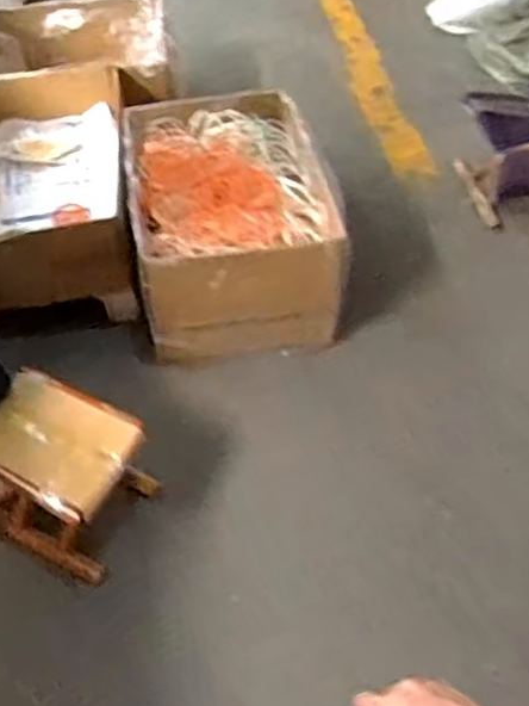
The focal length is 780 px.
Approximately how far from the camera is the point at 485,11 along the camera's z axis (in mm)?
2396

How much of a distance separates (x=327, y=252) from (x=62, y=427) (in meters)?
0.644

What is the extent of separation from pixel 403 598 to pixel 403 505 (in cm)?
18.3

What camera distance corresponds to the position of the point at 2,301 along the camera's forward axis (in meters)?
1.715

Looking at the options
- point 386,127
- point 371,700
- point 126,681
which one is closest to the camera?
point 371,700

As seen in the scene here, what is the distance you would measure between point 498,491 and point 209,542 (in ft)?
1.882

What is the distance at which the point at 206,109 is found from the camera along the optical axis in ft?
5.902

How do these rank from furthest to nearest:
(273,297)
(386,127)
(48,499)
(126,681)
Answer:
(386,127) > (273,297) > (126,681) > (48,499)

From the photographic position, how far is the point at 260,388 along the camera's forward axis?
68.39 inches

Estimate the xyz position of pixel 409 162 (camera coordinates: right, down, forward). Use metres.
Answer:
(0.412, -0.566, 2.288)

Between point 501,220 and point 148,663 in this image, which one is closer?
point 148,663

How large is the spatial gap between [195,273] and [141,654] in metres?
0.721

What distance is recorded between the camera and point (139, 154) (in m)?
1.705

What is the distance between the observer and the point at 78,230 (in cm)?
163.3

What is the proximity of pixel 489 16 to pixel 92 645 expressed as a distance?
2083mm

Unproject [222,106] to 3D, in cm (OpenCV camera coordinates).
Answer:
(-10.5, -59.2, 179.8)

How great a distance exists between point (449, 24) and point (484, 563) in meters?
1.746

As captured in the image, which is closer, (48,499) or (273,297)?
(48,499)

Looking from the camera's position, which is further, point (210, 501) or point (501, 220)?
point (501, 220)

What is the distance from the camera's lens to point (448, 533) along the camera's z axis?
1518 millimetres

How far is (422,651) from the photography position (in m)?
1.442

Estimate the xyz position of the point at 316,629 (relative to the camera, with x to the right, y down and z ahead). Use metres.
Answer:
(0.080, 0.476, 1.478)

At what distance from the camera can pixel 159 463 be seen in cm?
182.3
